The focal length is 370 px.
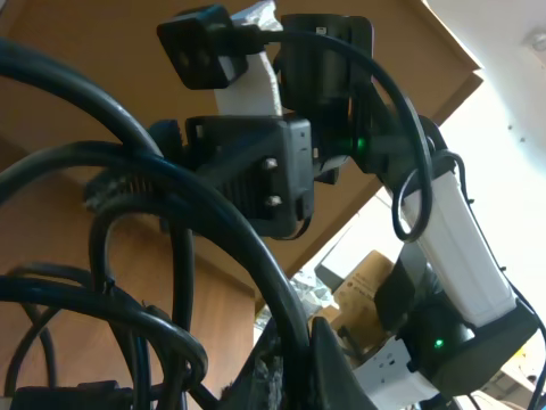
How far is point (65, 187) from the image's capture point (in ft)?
2.84

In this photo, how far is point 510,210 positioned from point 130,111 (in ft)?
8.10

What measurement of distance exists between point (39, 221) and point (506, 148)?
8.161 ft

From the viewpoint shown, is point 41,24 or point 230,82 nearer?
point 230,82

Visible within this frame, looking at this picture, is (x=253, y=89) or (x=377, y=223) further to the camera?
(x=377, y=223)

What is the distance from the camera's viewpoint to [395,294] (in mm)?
2405

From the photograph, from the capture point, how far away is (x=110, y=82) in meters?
0.84

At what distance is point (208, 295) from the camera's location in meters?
0.88

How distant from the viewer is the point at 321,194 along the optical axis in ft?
3.04

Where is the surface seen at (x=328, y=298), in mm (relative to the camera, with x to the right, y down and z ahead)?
(397, 670, 2610)

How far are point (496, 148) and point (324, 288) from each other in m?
1.49

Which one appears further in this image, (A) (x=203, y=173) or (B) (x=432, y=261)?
(B) (x=432, y=261)

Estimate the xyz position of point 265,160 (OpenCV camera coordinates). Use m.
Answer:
(-0.004, -0.025, 0.205)

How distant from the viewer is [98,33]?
0.80 meters

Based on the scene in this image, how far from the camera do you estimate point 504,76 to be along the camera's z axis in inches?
82.60

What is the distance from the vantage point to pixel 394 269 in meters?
2.52

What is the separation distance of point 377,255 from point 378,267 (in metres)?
0.10
